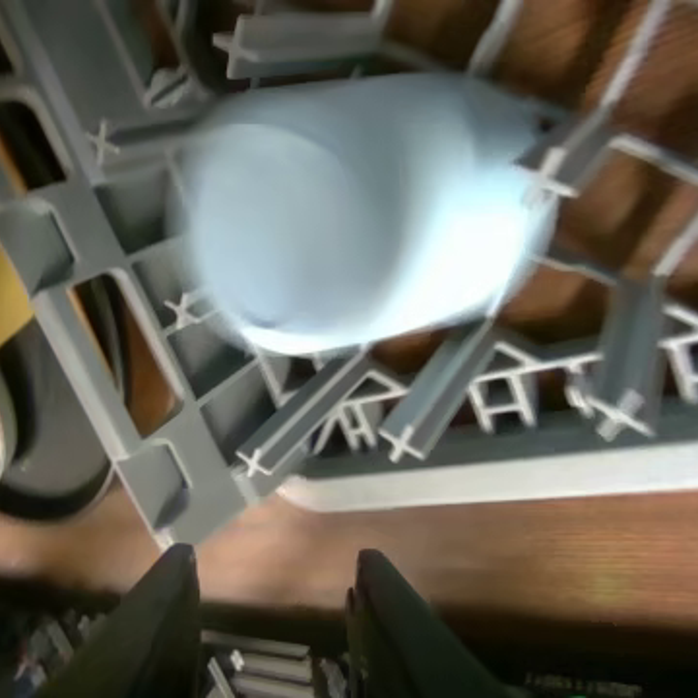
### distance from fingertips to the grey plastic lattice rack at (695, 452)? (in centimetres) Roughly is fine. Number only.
16

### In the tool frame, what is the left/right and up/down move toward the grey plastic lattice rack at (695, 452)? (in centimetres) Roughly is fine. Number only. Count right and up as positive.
(13, -4)

